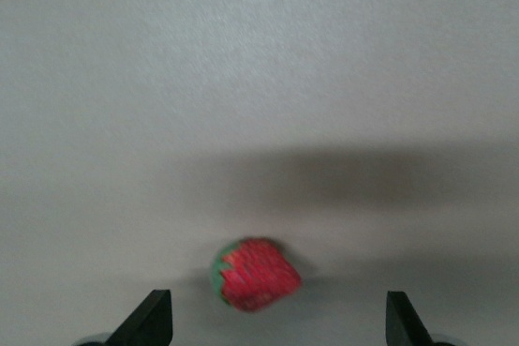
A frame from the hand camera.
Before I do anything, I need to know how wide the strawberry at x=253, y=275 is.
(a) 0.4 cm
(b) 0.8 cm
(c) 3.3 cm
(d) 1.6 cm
c
